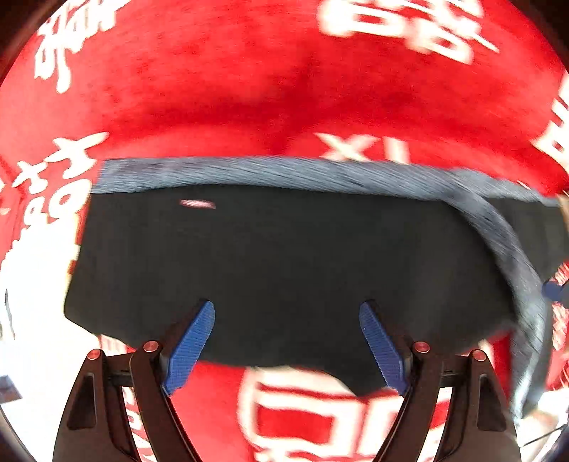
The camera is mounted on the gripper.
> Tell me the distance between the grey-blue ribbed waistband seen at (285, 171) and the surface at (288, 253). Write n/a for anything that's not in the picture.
3.1 inches
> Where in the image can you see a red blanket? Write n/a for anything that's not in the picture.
(221, 92)
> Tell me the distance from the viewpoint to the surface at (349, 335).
5.9 inches
